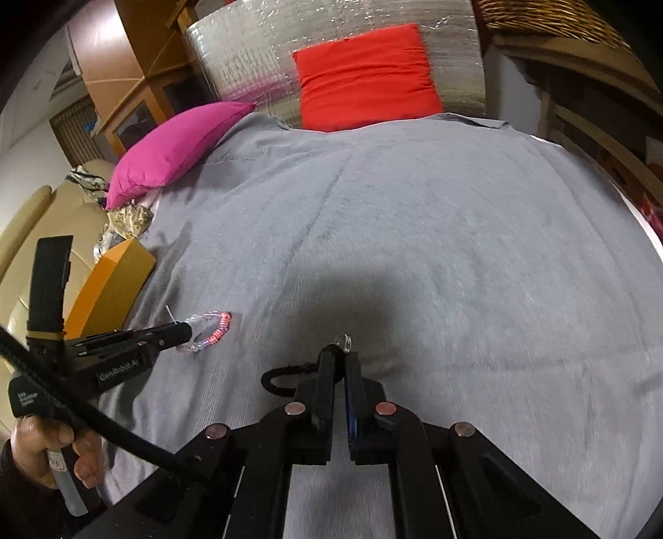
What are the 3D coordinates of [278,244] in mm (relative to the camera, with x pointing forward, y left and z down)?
(264, 62, -51)

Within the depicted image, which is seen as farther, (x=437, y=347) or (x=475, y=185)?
(x=475, y=185)

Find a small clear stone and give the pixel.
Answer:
(344, 341)

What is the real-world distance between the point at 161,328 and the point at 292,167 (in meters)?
0.345

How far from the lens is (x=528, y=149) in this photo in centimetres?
27.0

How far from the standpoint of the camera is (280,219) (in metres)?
0.296

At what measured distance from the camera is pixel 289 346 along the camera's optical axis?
0.601 feet

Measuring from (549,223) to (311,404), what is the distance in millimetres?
270

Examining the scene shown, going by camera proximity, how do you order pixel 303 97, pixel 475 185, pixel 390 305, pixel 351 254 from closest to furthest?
1. pixel 390 305
2. pixel 351 254
3. pixel 475 185
4. pixel 303 97

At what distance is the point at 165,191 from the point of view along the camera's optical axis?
1.689ft

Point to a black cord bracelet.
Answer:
(282, 378)

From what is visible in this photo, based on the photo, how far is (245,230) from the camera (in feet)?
1.019

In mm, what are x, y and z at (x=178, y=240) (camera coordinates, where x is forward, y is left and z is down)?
(352, 259, -84)

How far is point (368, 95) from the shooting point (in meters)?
0.514

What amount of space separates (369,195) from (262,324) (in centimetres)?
18.5

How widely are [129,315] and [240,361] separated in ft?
0.856

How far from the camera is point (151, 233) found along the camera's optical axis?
477 mm

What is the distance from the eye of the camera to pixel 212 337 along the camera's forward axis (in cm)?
21.0

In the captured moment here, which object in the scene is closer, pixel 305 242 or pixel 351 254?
pixel 351 254
